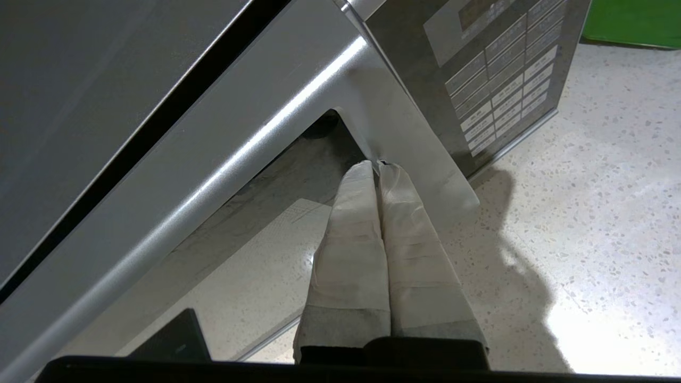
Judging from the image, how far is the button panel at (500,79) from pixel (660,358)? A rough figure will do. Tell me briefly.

Best guess: 242 millimetres.

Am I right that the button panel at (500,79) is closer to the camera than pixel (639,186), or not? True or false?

true

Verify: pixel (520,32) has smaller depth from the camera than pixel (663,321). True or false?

true

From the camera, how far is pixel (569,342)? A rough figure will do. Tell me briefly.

Looks like 271 millimetres.

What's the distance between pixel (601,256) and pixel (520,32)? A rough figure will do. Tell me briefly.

Roughly 212 millimetres in a straight line.

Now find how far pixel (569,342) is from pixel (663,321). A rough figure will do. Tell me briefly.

They're about 63 millimetres apart.

